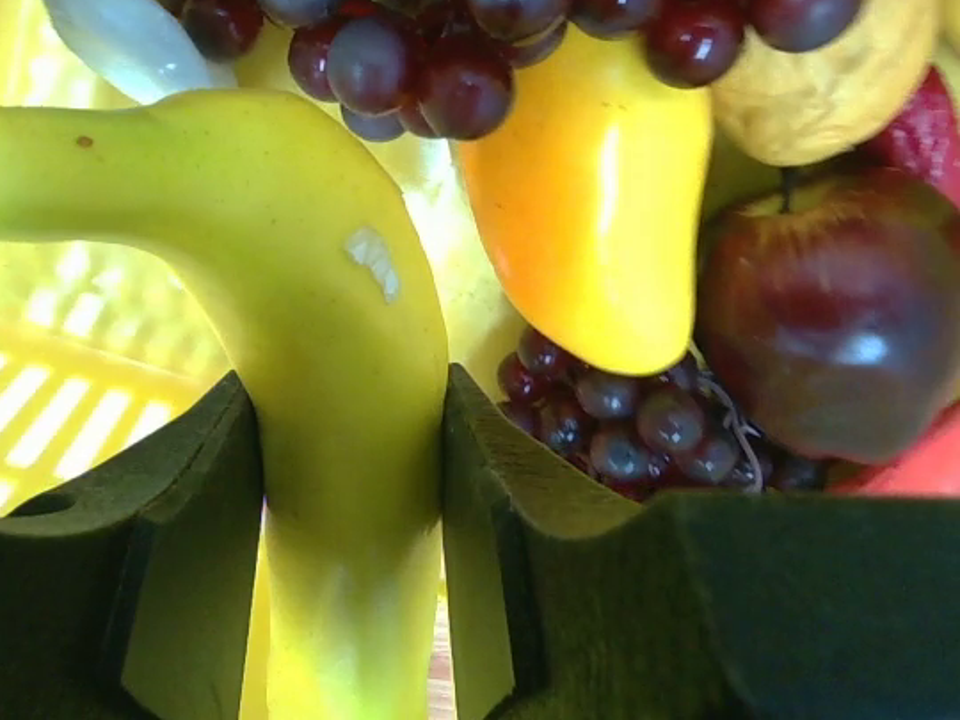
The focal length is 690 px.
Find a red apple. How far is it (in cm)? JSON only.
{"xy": [827, 324], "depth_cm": 17.6}
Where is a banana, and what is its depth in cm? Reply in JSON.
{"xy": [278, 221], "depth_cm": 9.8}
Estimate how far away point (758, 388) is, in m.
0.194
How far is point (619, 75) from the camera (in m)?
0.152
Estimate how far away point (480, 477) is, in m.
0.087
